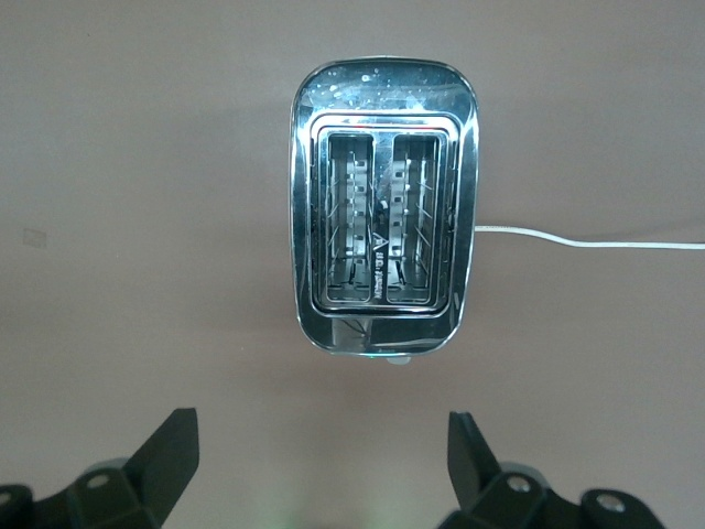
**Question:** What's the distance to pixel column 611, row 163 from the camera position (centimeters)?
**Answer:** 51 cm

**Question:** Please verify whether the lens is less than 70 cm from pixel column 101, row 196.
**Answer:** yep

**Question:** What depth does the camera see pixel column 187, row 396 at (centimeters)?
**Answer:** 61 cm

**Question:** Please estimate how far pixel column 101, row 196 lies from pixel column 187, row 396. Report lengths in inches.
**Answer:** 12 in

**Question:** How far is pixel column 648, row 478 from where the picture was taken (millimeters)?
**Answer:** 624 mm

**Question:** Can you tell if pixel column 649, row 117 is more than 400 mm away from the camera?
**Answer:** yep

